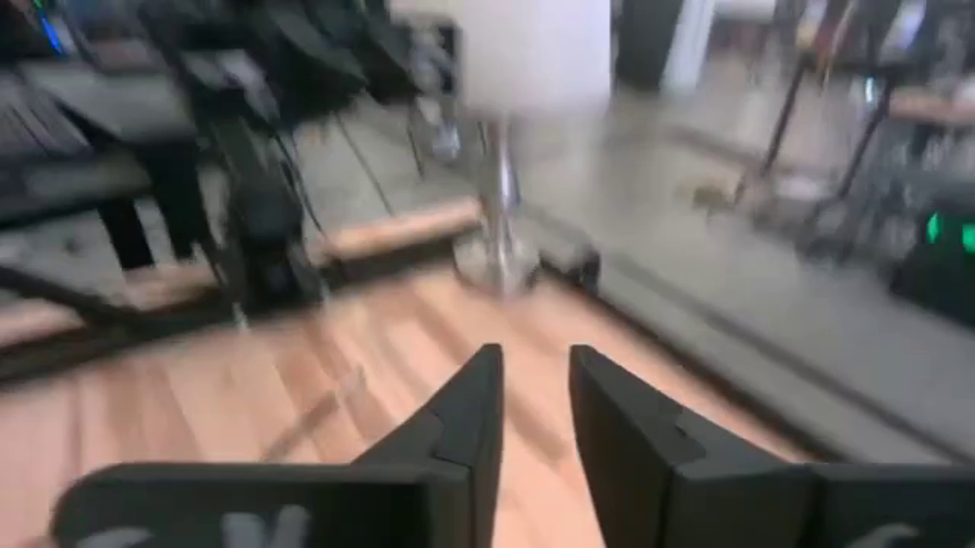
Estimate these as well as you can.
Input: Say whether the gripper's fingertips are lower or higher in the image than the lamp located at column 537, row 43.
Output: lower
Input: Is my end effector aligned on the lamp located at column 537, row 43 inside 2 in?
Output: nope
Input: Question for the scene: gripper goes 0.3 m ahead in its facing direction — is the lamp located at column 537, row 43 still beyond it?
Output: yep
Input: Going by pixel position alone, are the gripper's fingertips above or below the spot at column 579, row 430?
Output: above
